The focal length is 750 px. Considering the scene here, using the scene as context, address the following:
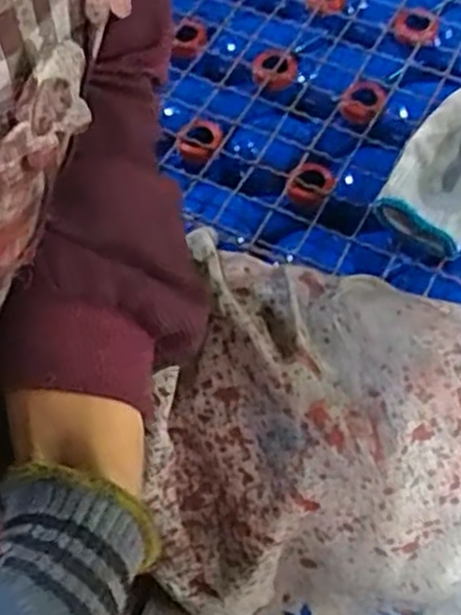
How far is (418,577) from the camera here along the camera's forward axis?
0.380 m

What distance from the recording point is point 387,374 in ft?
1.162

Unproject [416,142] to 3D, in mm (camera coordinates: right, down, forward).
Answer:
(146, -128, 612)

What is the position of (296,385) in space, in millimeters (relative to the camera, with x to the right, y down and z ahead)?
(31, 37, 353)

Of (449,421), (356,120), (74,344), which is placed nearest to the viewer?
(74,344)

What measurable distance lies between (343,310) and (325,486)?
0.089m

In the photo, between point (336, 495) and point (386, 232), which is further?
point (386, 232)

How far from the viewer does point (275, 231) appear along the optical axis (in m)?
0.640

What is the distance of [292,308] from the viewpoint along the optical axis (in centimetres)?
38.7

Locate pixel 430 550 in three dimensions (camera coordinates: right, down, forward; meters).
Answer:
(0.100, 0.121, 0.364)

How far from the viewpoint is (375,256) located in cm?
62.3

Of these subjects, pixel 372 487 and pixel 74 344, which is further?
pixel 372 487

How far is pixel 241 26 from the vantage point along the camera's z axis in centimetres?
78.1

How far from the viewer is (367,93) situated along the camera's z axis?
0.716 m

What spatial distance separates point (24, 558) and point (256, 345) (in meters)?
0.174

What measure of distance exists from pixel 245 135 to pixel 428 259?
0.209 metres

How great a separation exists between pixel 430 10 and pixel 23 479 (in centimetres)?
71.2

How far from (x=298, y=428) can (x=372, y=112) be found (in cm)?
42.9

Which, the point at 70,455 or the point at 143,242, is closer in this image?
the point at 70,455

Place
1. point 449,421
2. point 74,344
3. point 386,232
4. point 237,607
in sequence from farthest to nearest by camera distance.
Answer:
point 386,232 → point 237,607 → point 449,421 → point 74,344

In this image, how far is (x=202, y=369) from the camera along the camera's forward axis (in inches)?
15.02

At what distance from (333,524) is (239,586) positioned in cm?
6.8

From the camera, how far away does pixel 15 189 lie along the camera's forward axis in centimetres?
23.0
